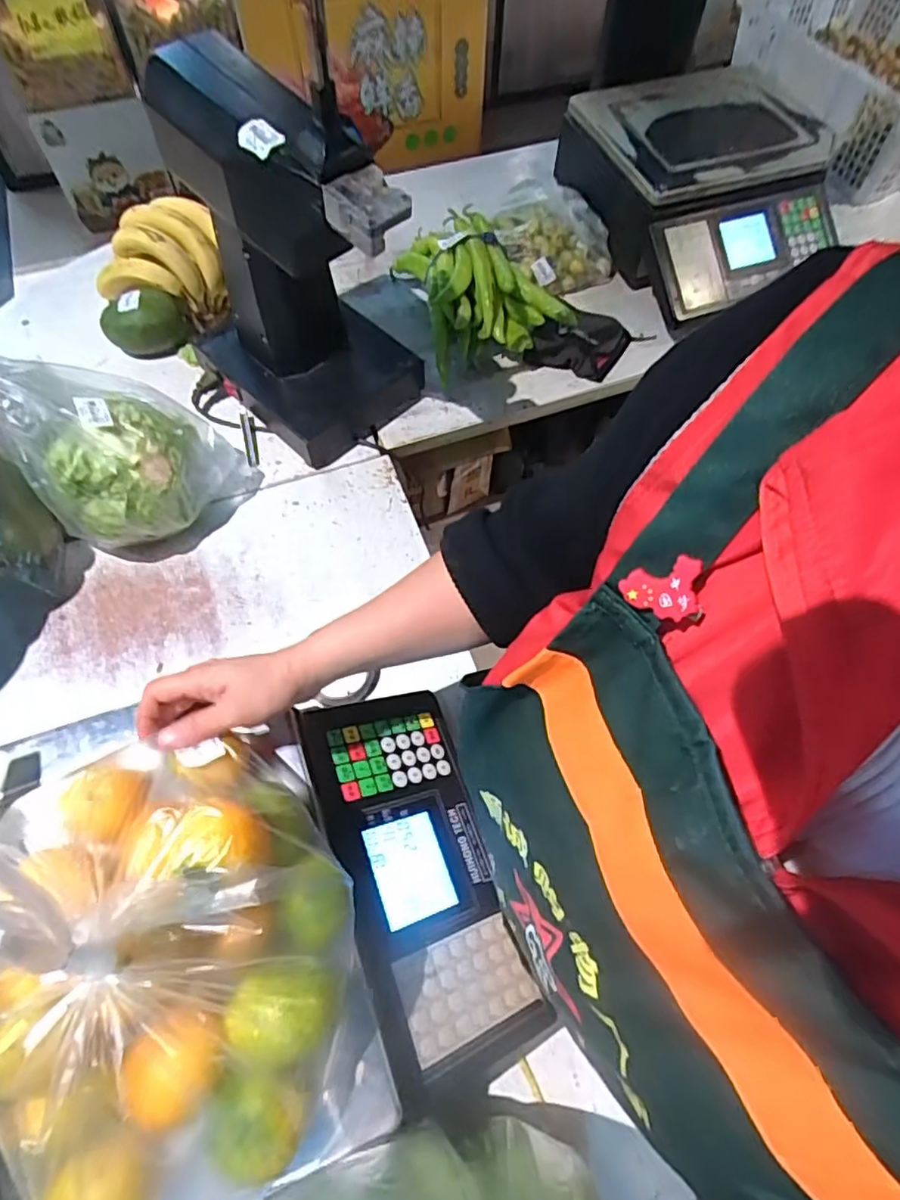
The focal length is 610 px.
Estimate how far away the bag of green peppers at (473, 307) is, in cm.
92.5
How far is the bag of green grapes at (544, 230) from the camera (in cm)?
95.6
